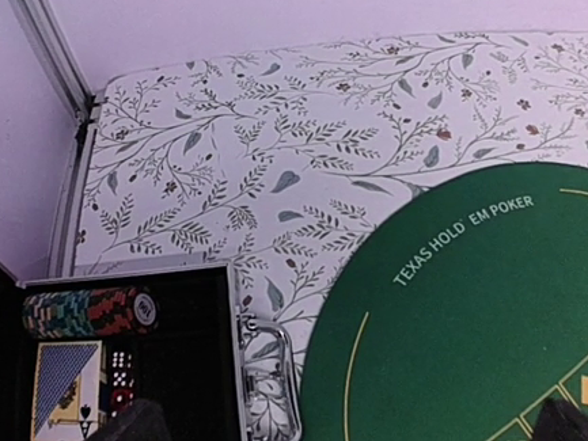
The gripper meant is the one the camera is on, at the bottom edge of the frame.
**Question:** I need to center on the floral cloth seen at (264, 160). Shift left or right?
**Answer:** Left

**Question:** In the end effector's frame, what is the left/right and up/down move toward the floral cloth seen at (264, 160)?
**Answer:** Left 87 mm / down 78 mm

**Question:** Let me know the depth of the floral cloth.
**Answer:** ~460 mm

